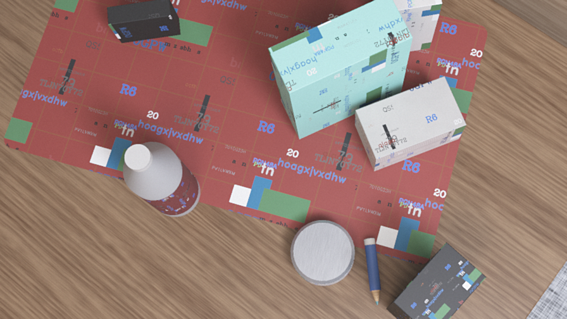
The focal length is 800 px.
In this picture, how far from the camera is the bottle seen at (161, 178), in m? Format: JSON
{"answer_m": 0.959}

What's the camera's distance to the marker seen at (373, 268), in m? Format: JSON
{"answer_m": 1.070}

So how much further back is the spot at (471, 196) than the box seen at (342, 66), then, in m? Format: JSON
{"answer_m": 0.166}

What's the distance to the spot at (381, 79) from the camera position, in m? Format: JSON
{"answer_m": 1.035}

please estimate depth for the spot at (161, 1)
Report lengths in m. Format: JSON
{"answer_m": 1.121}

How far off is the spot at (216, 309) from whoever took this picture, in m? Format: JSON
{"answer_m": 1.089}

